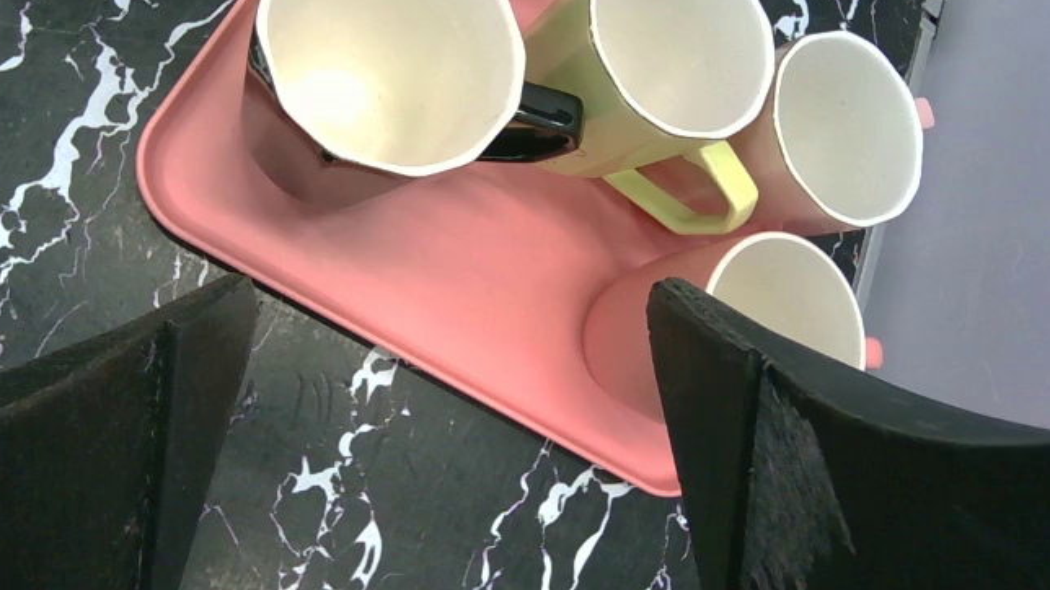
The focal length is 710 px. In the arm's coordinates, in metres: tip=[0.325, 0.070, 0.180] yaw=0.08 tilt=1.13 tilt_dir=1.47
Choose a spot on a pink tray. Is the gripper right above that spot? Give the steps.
Pink tray: pixel (455, 269)
Going straight down, the gripper lands at: (316, 330)
Error right in the image: about 0.062 m
Error up in the image: about 0.029 m
Image right, in the arm's axes = (cos(yaw), sin(yaw)) = (cos(0.08), sin(0.08)) = (0.997, 0.080)
Image up, in the arm's axes = (-sin(yaw), cos(yaw)) = (-0.080, 0.997)
Move = error right * image right + error up * image up = 0.062 * (0.997, 0.080) + 0.029 * (-0.080, 0.997) = (0.059, 0.034) m
Goal = tip + move = (0.325, 0.070) + (0.059, 0.034) = (0.384, 0.104) m
Length of the move = sqrt(0.059^2 + 0.034^2) = 0.068 m
Lined up (within 0.02 m)? 0.068 >= 0.02, so no
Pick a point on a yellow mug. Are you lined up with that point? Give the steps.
Yellow mug: pixel (652, 41)
Going straight down, the gripper lands at: (316, 330)
Error right in the image: about 0.123 m
Error up in the image: about 0.120 m
Image right, in the arm's axes = (cos(yaw), sin(yaw)) = (cos(0.08), sin(0.08)) = (0.997, 0.080)
Image up, in the arm's axes = (-sin(yaw), cos(yaw)) = (-0.080, 0.997)
Move = error right * image right + error up * image up = 0.123 * (0.997, 0.080) + 0.120 * (-0.080, 0.997) = (0.113, 0.129) m
Goal = tip + move = (0.325, 0.070) + (0.113, 0.129) = (0.438, 0.199) m
Length of the move = sqrt(0.113^2 + 0.129^2) = 0.171 m
Lined up (within 0.02 m)? 0.171 >= 0.02, so no
